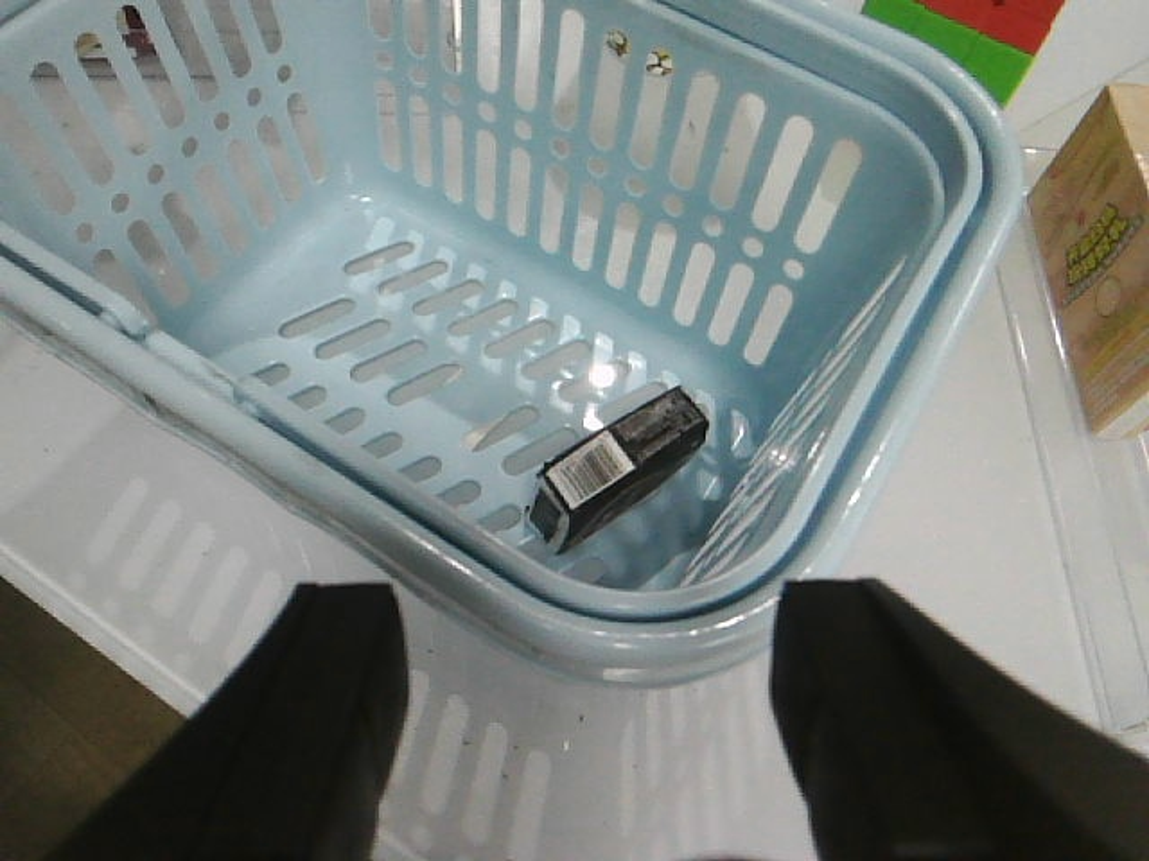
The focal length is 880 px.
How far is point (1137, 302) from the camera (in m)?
0.400
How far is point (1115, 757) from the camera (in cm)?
7.4
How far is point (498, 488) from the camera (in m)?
0.393
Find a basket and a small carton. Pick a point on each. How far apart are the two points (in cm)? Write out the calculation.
Basket: at (388, 246), depth ≈ 45.7 cm
Small carton: at (1090, 198), depth ≈ 44.1 cm
Offset across the image ≈ 35.2 cm
Depth offset = 45.7 − 44.1 = 1.6 cm
Total distance = √(offset across the image² + depth offset²) = √(35.2² + 1.6²) = 35.2 cm
